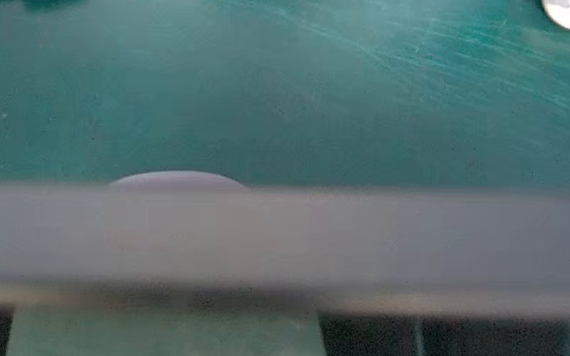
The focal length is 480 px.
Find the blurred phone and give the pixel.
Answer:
(168, 237)

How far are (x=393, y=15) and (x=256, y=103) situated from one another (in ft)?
0.20

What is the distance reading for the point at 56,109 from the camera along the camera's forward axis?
15.5 cm

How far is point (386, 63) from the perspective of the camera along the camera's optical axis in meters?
0.18

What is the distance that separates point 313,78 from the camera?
17.8cm

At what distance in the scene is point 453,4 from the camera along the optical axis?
197mm

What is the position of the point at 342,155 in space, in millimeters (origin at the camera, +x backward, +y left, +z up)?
(-174, -17, 8)

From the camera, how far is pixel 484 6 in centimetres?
19.9

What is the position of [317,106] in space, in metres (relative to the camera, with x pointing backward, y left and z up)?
(-0.176, -0.010, 0.024)

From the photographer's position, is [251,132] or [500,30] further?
[500,30]

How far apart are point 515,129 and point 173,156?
11.7 centimetres

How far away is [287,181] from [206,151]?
2.9 centimetres

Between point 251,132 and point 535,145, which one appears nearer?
point 251,132

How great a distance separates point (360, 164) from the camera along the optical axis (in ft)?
0.57

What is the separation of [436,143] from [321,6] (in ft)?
0.20

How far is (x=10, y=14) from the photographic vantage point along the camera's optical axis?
157 mm

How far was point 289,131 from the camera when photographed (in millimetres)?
172
